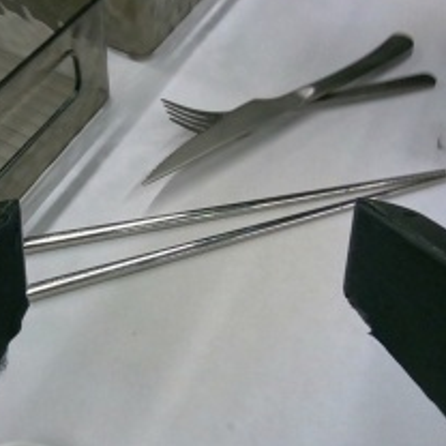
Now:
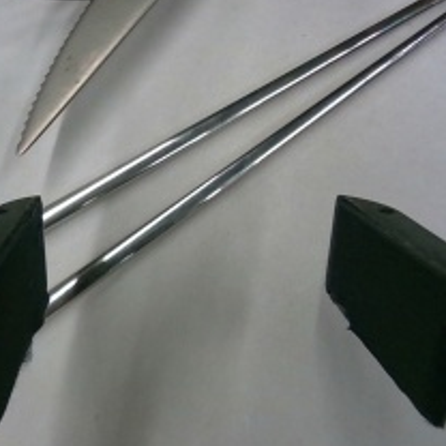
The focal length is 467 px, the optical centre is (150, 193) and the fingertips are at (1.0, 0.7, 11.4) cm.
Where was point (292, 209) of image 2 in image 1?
[274, 261]
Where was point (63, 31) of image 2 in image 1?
[177, 146]
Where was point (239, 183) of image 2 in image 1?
[242, 240]
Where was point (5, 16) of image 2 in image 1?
[151, 133]
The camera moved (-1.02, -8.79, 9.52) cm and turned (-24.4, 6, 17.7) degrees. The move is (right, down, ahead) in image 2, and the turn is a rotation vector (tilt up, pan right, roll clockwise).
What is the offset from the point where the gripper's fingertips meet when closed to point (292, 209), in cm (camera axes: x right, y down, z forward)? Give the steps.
Match in image 1: (274, 261)
Lens distortion: small
Corrected for the turn = (274, 261) rotated by (24.4, -6, -17.7) degrees = (211, 27)
Parallax in y = 27 − 209 = -182 px
Pixels from centre = 27 − 193 = -166 px
Depth = (focal length × move down − pixels from centre × move ahead) / parallax = (467 × (-8.79) − (-166) × 9.52) / (-182) = (-4104.93 − (-1580.32)) / (-182) = -2524.61 / (-182) = 13.9 cm
Right of the camera = (x − centre x) × depth / focal length = (292 − 150) × 13.9 / 467 = 4.2 cm
Down from the camera = (y − centre y) × depth / focal length = (209 − 193) × 13.9 / 467 = 0.5 cm
From the fingertips = (right, down, depth) − fingertips = (4.2, 0.5, 13.9) − (1.0, 0.7, 11.4) = (3.2, -0.2, 2.5) cm
Would the fingertips close on that exact spot? no
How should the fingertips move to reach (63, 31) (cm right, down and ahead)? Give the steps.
Match in image 1: (177, 146)
Lens distortion: small
Corrected for the turn = (177, 146) rotated by (24.4, -6, -17.7) degrees = (76, -74)
Parallax in y = -74 − 31 = -105 px
Pixels from centre = -74 − 193 = -267 px
Depth = (focal length × move down − pixels from centre × move ahead) / parallax = (467 × (-8.79) − (-267) × 9.52) / (-105) = (-4104.93 − (-2541.84)) / (-105) = -1563.09 / (-105) = 14.9 cm
Right of the camera = (x − centre x) × depth / focal length = (63 − 150) × 14.9 / 467 = -2.8 cm
Down from the camera = (y − centre y) × depth / focal length = (31 − 193) × 14.9 / 467 = -5.2 cm
From the fingertips = (right, down, depth) − fingertips = (-2.8, -5.2, 14.9) − (1.0, 0.7, 11.4) = (-3.8, -5.9, 3.5) cm
Would the fingertips close on that exact spot? no
